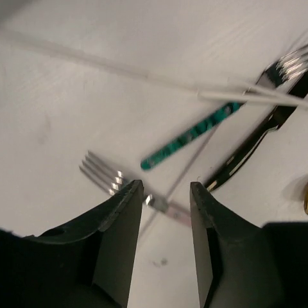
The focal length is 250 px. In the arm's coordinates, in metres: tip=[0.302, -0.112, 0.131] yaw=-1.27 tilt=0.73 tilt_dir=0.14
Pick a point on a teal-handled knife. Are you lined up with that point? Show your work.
Teal-handled knife: at (191, 136)
Going straight down, the gripper lands at: (154, 157)
Offset right in the image ~ 0.036 m
Offset up in the image ~ 0.021 m
Image right, in the arm's axes = (cos(yaw), sin(yaw)) = (cos(-1.27), sin(-1.27)) = (0.296, -0.955)
Image up, in the arm's axes = (-sin(yaw), cos(yaw)) = (0.955, 0.296)
Move = offset right * image right + offset up * image up = 0.036 * (0.296, -0.955) + 0.021 * (0.955, 0.296) = (0.031, -0.028) m
Target = tip + move = (0.302, -0.112) + (0.031, -0.028) = (0.333, -0.140) m
Distance to move = sqrt(0.031**2 + (-0.028)**2) = 0.042 m
Lined up (within 0.02 m)? 0.042 >= 0.02, so no
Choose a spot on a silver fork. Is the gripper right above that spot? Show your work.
Silver fork: at (104, 174)
Going straight down, the gripper lands at: (154, 157)
Offset right in the image ~ -0.052 m
Offset up in the image ~ -0.018 m
Image right, in the arm's axes = (cos(yaw), sin(yaw)) = (cos(-1.27), sin(-1.27)) = (0.296, -0.955)
Image up, in the arm's axes = (-sin(yaw), cos(yaw)) = (0.955, 0.296)
Move = offset right * image right + offset up * image up = -0.052 * (0.296, -0.955) + (-0.018) * (0.955, 0.296) = (-0.033, 0.044) m
Target = tip + move = (0.302, -0.112) + (-0.033, 0.044) = (0.269, -0.068) m
Distance to move = sqrt((-0.033)**2 + 0.044**2) = 0.055 m
Lined up (within 0.02 m)? 0.055 >= 0.02, so no
